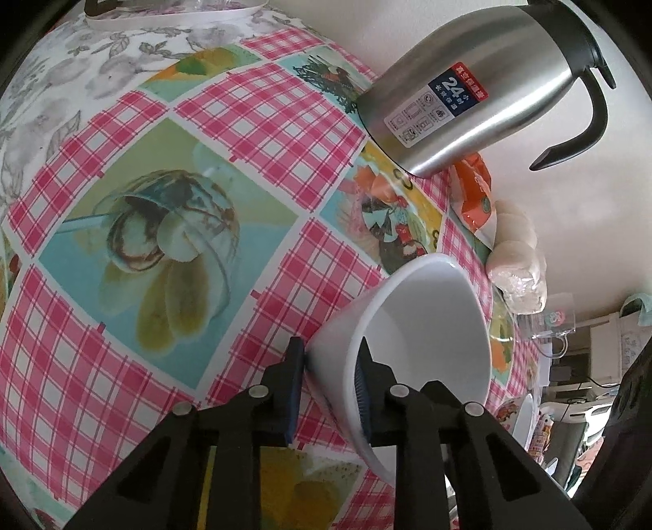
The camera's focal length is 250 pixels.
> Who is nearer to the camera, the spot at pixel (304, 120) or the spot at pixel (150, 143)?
The spot at pixel (150, 143) is closer to the camera.
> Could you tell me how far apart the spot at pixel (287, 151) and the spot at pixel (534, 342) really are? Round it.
approx 24 inches
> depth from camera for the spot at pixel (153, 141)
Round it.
Around 4 inches.
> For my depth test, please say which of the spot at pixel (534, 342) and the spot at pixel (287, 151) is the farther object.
I'd go with the spot at pixel (534, 342).
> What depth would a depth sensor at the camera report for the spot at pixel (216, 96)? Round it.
Looks like 5 inches.
